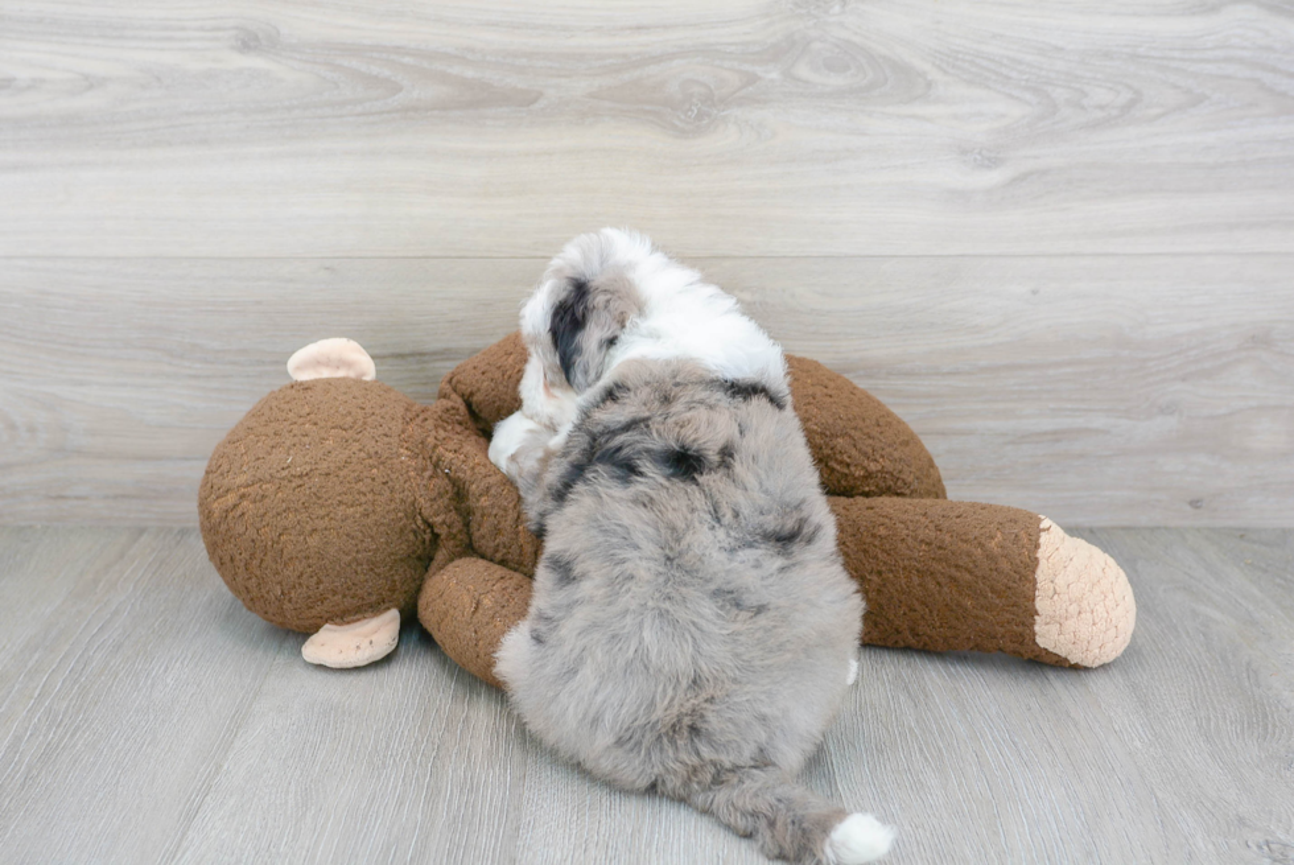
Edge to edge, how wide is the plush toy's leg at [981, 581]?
I'd estimate 86 mm.
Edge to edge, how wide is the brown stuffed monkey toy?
I'd estimate 209 mm.
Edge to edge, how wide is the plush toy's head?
I'd estimate 165 mm.
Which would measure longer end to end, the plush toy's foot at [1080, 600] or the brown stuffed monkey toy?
It's the brown stuffed monkey toy.
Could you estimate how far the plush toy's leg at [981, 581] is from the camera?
I'd say 754 mm.
